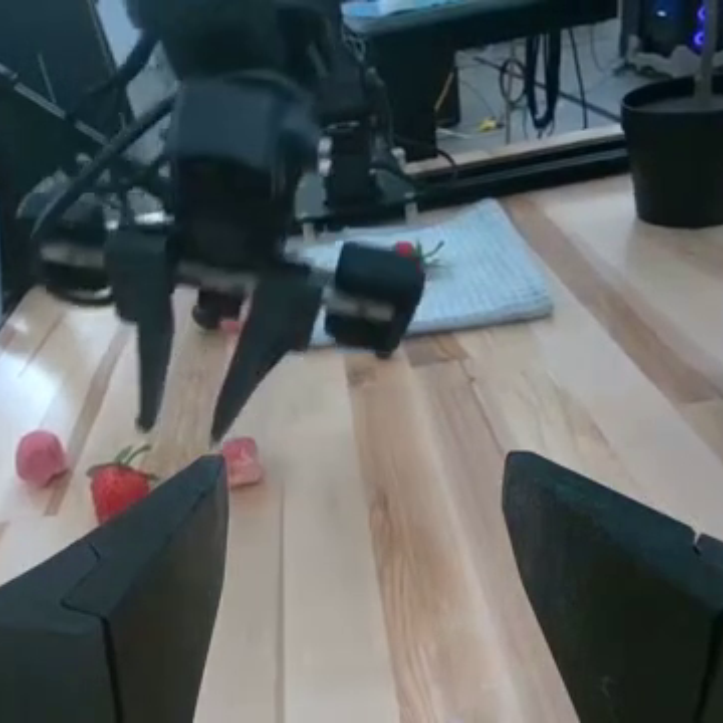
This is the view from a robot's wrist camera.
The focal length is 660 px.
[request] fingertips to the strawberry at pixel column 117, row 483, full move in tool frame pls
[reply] left: 11.1 cm, down: 12.6 cm, forward: 20.8 cm
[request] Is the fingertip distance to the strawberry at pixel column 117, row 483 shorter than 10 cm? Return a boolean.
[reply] false
